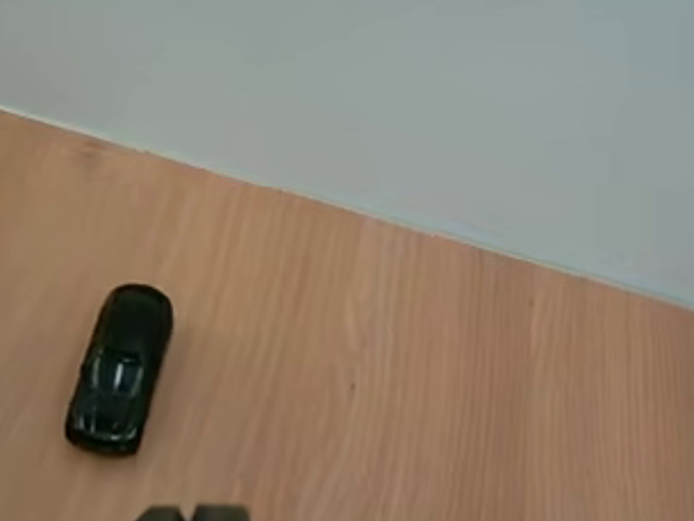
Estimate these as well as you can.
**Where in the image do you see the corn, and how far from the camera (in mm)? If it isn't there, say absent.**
absent

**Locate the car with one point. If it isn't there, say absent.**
(117, 371)

